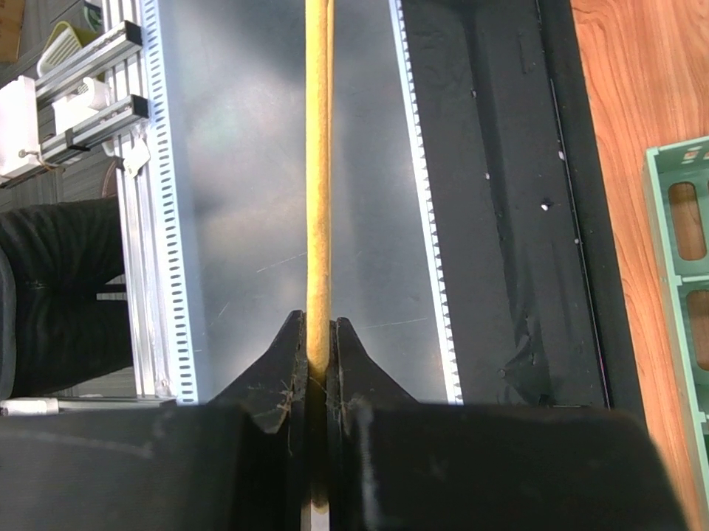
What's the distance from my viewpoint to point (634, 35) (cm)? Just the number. 38.4
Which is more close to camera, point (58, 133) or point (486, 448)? point (486, 448)
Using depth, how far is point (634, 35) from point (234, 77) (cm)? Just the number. 42.5
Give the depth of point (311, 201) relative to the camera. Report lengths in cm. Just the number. 10.8
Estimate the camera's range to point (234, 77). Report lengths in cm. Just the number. 58.7
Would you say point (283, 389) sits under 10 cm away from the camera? Yes.
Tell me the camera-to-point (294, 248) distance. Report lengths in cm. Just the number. 54.0
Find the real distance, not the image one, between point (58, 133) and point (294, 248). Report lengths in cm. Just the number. 51.8
